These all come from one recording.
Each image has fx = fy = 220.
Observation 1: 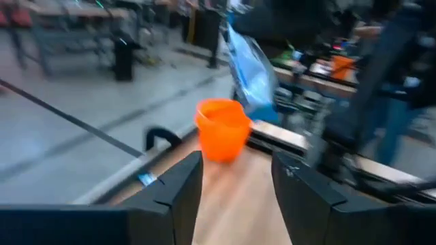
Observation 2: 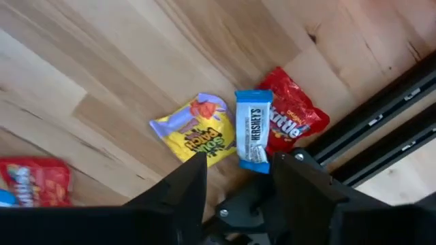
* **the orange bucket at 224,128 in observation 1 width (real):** 4.9 inches.
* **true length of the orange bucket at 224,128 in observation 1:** 6.9 inches.
